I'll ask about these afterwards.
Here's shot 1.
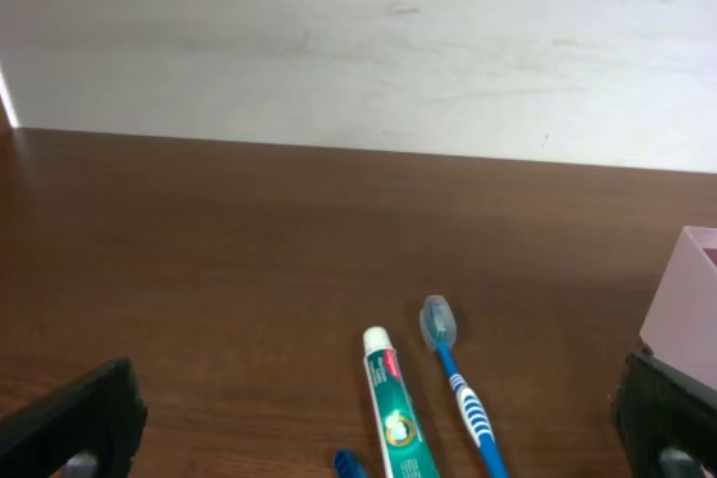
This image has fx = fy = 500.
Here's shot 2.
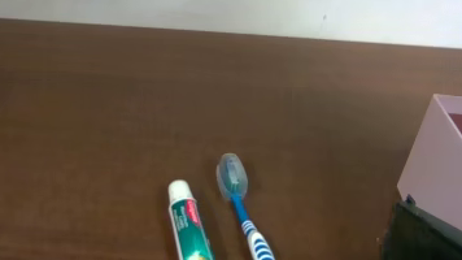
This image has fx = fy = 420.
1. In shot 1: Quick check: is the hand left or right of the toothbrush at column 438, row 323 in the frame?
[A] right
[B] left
B
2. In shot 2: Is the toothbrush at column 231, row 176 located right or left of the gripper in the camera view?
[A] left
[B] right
B
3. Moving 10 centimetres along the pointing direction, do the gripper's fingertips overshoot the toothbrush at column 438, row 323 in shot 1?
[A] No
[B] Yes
A
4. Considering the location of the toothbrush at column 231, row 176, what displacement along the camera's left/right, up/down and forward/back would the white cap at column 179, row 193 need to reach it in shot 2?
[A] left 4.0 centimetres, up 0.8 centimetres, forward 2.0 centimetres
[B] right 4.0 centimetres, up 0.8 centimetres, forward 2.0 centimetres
B
